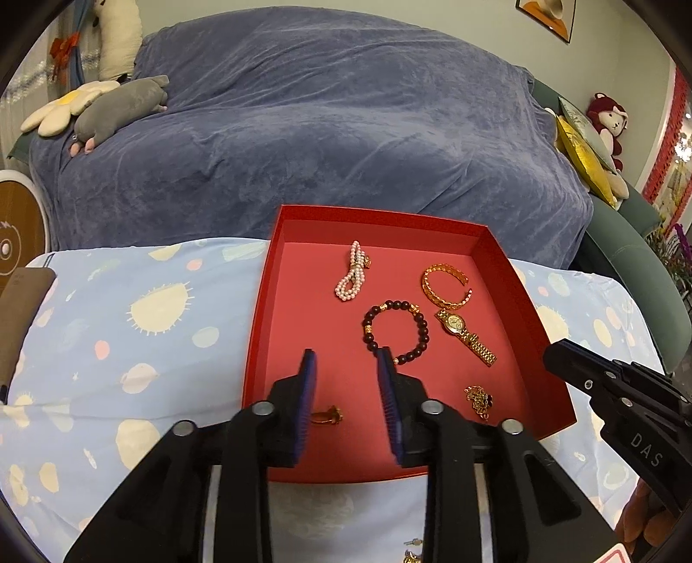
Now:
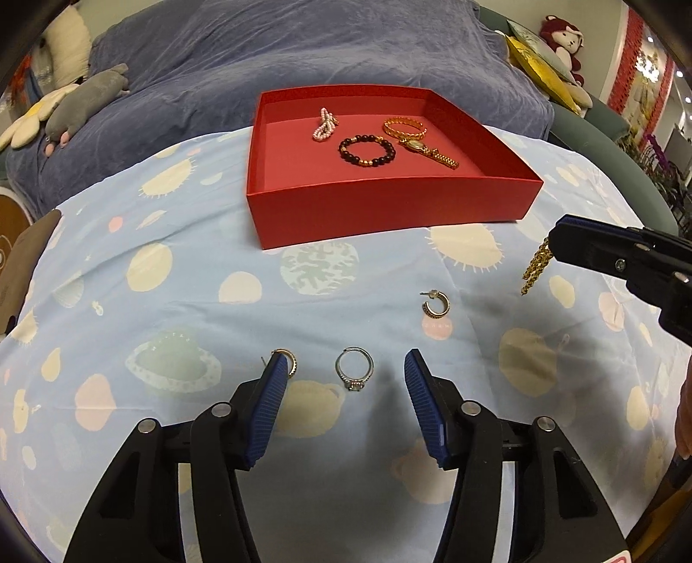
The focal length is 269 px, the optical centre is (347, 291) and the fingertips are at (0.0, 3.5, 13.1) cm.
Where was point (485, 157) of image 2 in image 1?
[525, 344]
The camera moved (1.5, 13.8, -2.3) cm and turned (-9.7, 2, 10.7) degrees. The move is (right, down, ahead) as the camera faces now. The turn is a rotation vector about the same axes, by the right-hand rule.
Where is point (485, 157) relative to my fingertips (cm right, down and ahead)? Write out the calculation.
Same point in image 1: (525, 344)
Lens distortion: too large to triangulate
Estimated depth ≈ 24.0 cm
Right of the camera ≈ 15.2 cm
Down from the camera ≈ -14.7 cm
Offset = (right, down, depth) - fingertips = (15.2, -14.7, 24.0) - (0.0, 3.5, 13.1) = (15.2, -18.2, 10.9) cm
Between the fingers? no
